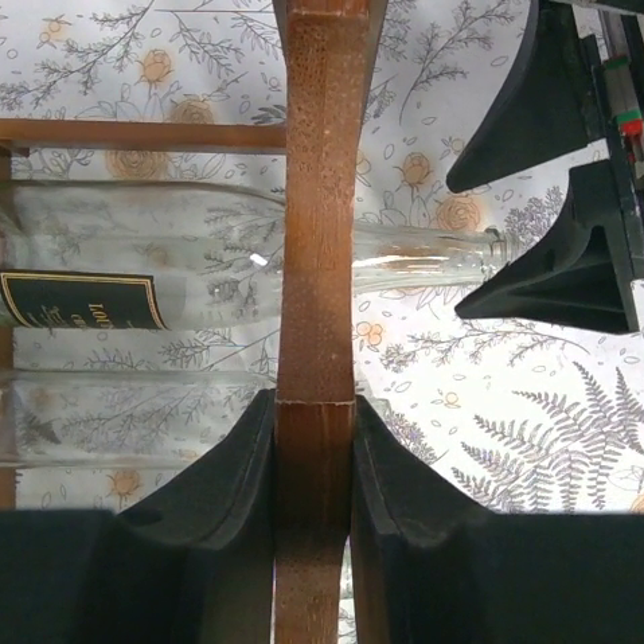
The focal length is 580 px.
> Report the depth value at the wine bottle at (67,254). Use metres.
That's 0.266 metres.
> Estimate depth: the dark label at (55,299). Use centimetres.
Maybe 26.4 centimetres.
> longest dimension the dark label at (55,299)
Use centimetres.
It's about 7.1 centimetres long.
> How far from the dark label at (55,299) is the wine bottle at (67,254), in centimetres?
About 2.1 centimetres, straight-line.
